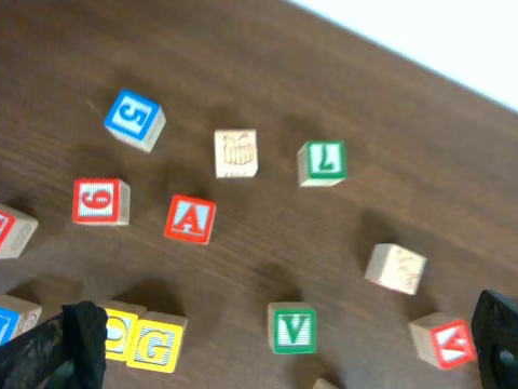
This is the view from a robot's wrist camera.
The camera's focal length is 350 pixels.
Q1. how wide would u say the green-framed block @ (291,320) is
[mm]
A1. Close to 34 millimetres.

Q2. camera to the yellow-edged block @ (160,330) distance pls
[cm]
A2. Close to 24.2 centimetres.

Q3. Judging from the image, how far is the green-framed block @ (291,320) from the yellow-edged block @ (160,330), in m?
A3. approx 0.093 metres

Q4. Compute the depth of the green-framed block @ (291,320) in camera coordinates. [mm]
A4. Approximately 256 millimetres.

